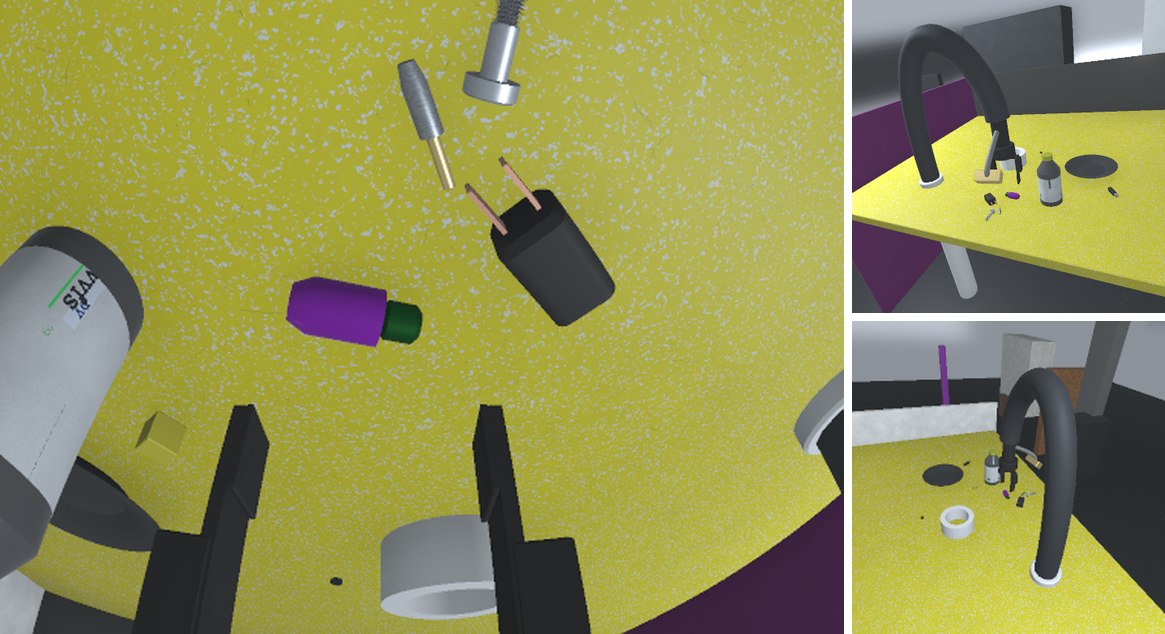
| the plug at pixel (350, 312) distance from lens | 145 mm |
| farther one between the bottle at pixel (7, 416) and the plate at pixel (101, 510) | the plate |
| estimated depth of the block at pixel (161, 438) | 195 mm |
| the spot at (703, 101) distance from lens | 119 mm |
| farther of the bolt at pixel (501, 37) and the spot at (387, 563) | the spot at (387, 563) |
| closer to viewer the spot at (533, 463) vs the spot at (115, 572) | the spot at (533, 463) |
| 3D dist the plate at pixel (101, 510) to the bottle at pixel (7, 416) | 276 mm |
